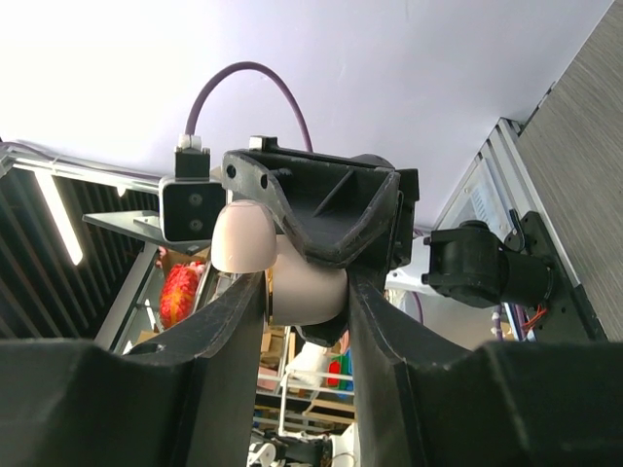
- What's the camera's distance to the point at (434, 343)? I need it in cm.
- 7.6 centimetres
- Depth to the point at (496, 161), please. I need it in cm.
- 63.1 centimetres
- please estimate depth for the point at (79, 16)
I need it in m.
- 0.577 metres
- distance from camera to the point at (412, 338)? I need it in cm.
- 8.0 centimetres
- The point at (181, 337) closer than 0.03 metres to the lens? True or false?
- False
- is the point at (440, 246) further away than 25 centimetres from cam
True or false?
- True
